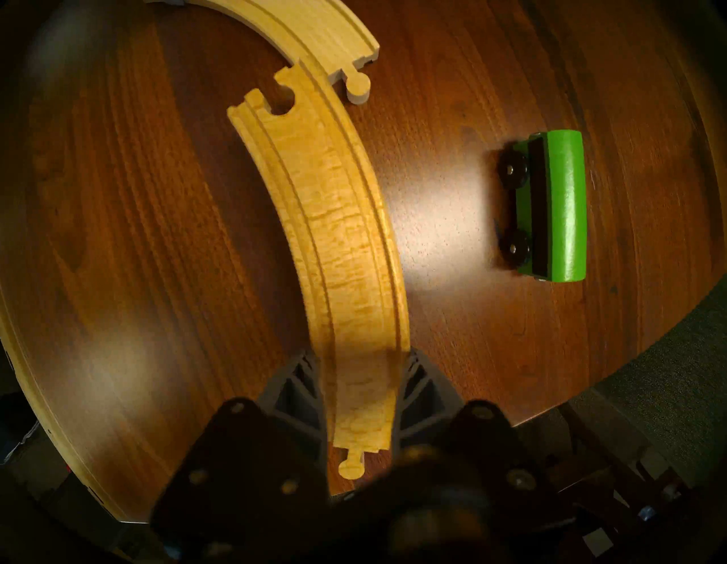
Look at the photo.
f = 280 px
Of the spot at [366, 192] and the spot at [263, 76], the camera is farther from the spot at [263, 76].
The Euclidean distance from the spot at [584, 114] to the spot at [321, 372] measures 21 centimetres.
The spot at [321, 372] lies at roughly 11 centimetres from the camera.
